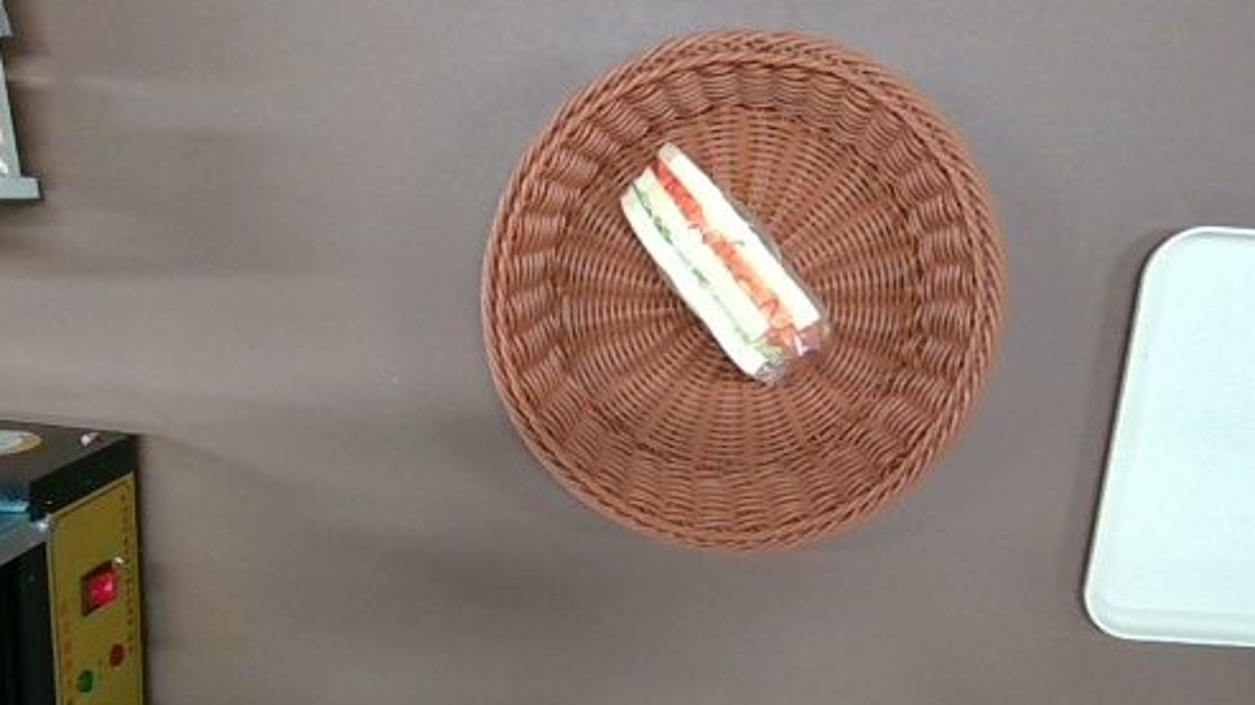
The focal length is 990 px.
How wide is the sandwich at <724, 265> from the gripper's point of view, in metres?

0.051

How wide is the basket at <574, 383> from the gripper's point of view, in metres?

0.291

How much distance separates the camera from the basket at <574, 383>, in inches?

24.0

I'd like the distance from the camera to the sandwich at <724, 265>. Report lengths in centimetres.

50.9

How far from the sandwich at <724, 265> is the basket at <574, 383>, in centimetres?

14.1

